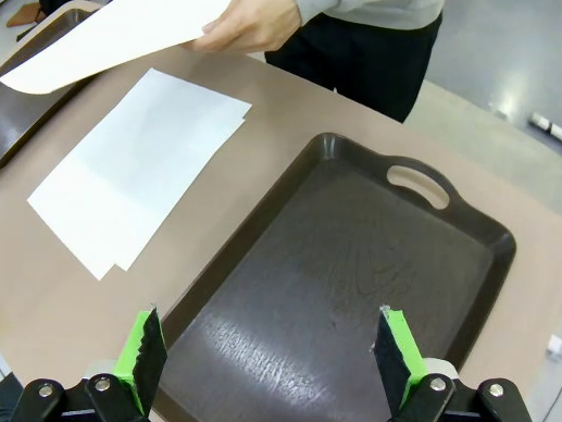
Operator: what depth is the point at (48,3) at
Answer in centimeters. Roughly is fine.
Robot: Around 227cm.
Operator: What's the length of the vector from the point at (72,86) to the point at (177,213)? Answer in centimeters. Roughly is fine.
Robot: Around 37cm.
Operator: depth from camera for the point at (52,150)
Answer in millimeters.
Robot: Around 567mm.
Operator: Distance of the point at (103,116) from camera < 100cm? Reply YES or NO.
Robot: YES.
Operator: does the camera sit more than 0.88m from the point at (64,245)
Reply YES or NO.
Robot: NO.
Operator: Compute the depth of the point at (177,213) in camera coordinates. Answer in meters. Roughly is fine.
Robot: Around 0.49m.
